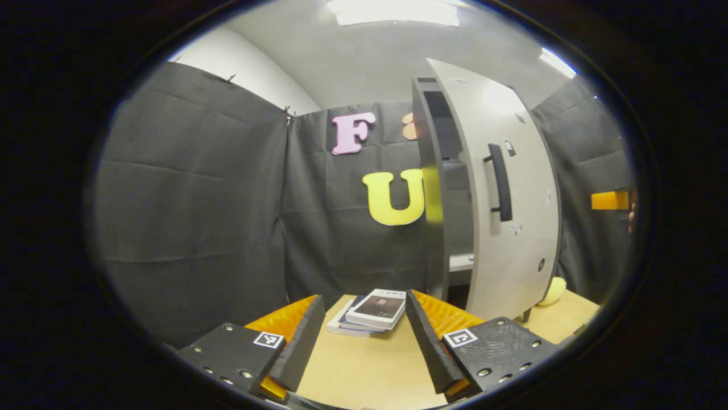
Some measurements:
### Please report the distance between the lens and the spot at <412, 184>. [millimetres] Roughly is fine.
About 966 millimetres from the camera.

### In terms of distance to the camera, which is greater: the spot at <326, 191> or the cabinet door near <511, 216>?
Farther: the spot at <326, 191>

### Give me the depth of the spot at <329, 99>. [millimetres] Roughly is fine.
It's about 2456 millimetres away.

